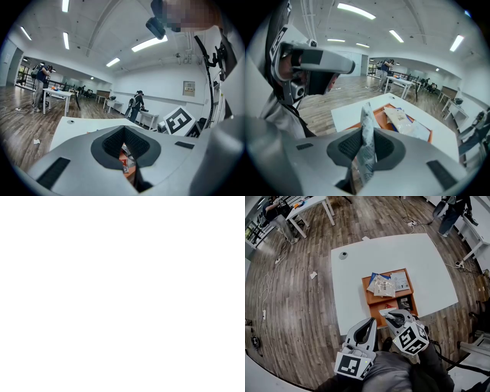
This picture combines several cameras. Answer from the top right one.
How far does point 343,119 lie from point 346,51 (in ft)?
19.877

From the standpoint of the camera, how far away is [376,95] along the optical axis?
2.300 m

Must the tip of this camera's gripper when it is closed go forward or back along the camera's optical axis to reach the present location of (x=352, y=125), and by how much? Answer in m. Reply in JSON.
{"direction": "forward", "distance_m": 0.139}

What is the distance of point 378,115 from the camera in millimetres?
223

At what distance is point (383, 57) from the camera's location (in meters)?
4.288

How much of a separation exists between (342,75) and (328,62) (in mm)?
5711

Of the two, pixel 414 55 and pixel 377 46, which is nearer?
pixel 414 55

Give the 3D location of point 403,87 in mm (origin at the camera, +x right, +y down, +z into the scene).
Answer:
(2552, -891, 3738)

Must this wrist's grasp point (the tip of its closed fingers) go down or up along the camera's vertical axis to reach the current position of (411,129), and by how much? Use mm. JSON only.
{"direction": "down", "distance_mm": 45}

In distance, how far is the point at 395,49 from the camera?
3.258 metres

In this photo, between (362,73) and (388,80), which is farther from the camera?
(362,73)

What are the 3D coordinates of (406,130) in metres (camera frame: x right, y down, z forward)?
(0.117, 0.095, 0.146)

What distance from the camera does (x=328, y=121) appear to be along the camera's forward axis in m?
1.038

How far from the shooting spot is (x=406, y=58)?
3.097 meters

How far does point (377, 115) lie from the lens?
0.223 m

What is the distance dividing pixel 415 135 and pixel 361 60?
21.781 ft

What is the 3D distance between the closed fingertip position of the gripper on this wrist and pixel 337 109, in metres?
0.276

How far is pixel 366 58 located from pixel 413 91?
542.3cm

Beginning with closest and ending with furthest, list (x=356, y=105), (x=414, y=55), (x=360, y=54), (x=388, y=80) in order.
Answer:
1. (x=356, y=105)
2. (x=388, y=80)
3. (x=414, y=55)
4. (x=360, y=54)

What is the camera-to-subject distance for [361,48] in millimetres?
4551

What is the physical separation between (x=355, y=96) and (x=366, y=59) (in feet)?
17.440

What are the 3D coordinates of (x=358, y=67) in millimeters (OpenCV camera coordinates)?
(-934, -3206, 5340)

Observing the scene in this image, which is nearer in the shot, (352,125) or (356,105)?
(352,125)

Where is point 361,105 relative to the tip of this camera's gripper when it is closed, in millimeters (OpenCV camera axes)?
(-35, -12, 280)

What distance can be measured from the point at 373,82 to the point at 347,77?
94.10 inches

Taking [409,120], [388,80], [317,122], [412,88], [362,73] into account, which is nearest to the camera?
[409,120]

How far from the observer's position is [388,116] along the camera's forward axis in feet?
0.617
